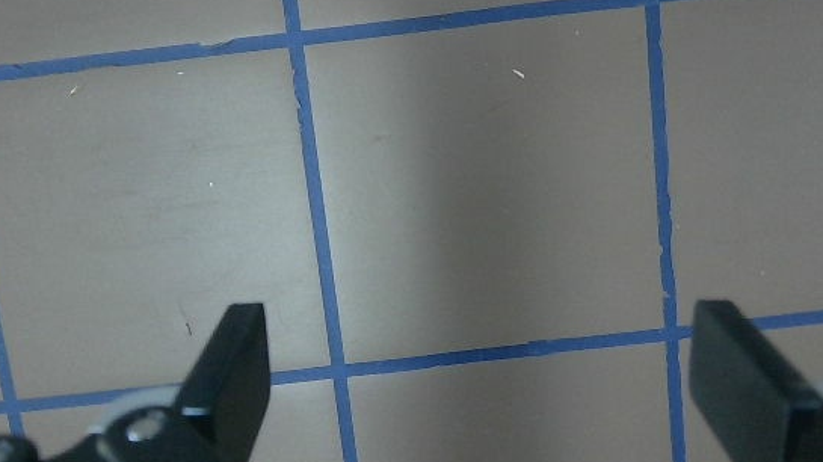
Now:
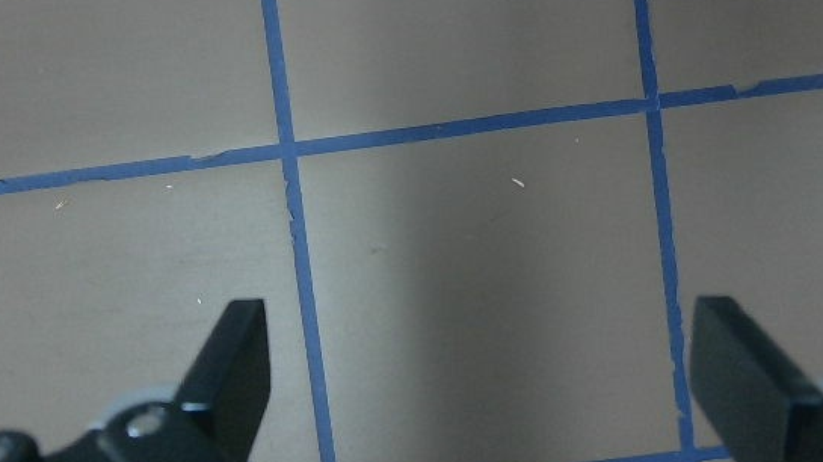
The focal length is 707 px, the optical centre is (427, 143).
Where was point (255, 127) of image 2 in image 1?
[263, 15]
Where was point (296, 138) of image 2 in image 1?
[303, 27]
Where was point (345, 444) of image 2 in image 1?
[350, 319]
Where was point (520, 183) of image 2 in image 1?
[520, 74]
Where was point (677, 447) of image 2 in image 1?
[661, 325]
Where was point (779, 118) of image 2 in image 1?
[775, 14]
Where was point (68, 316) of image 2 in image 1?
[85, 197]
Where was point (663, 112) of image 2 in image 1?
[662, 6]
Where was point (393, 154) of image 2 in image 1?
[397, 44]
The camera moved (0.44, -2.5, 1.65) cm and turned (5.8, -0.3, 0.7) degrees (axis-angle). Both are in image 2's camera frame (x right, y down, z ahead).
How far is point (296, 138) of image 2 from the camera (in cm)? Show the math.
In image 1: (303, 27)
Lens distortion: small
Without the rotation = (303, 27) rotated by (-5.8, 0.3, -0.7) degrees = (307, 101)
Shift in y = 101 − 138 = -37 px
Pixels from centre = 101 − 143 = -42 px
Depth = (focal length × move down − pixels from centre × move ahead) ÷ shift = (707 × (-2.5) − (-42) × 1.65) ÷ (-37) = (-1767.5 − (-69.3)) ÷ (-37) = -1698.2 ÷ (-37) = 45.9 cm
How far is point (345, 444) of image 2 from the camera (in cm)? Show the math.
In image 1: (350, 319)
Lens distortion: small
Without the rotation = (350, 319) rotated by (-5.8, 0.3, -0.7) degrees = (354, 398)
Shift in y = 398 − 444 = -46 px
Pixels from centre = 398 − 143 = 255 px
Depth = (focal length × move down − pixels from centre × move ahead) ÷ shift = (707 × (-2.5) − 255 × 1.65) ÷ (-46) = (-1767.5 − 420.75) ÷ (-46) = -2188.25 ÷ (-46) = 47.6 cm
